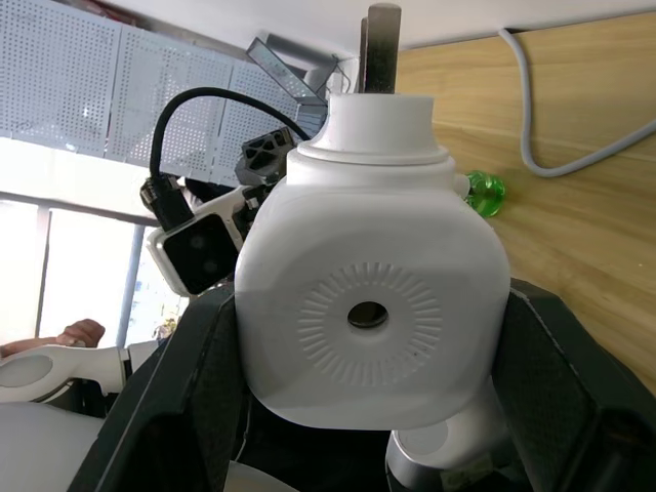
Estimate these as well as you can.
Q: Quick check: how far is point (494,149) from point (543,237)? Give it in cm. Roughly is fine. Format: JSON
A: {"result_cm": 12}
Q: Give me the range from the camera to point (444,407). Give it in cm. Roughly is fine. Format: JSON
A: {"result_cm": 9}
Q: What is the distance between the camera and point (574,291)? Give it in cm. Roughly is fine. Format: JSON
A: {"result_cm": 31}
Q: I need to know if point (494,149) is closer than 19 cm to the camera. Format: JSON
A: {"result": false}
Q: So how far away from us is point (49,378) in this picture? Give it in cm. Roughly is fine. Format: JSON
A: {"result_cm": 33}
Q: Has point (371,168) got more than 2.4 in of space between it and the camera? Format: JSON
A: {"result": true}
